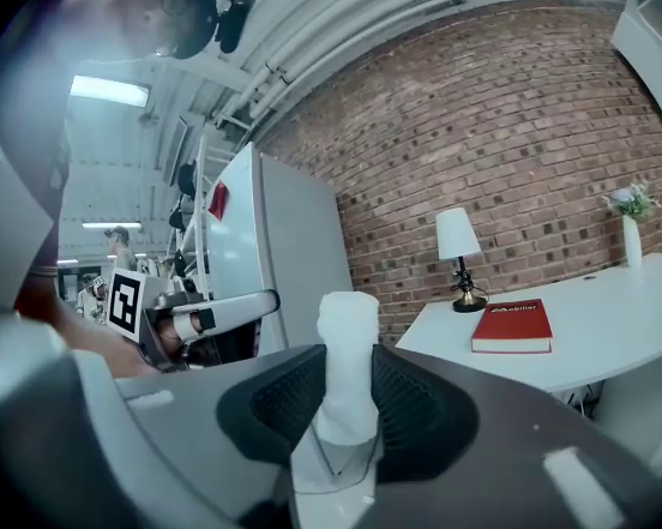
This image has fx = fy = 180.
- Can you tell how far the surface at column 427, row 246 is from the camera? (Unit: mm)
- I'd estimate 775 millimetres.
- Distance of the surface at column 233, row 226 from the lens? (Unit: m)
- Depth: 0.65 metres.
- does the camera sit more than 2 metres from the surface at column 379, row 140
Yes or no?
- no
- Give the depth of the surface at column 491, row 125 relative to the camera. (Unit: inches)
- 20 inches or so.
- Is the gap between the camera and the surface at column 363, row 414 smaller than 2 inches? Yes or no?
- no
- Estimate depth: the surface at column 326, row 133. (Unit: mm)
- That's 1093 millimetres.
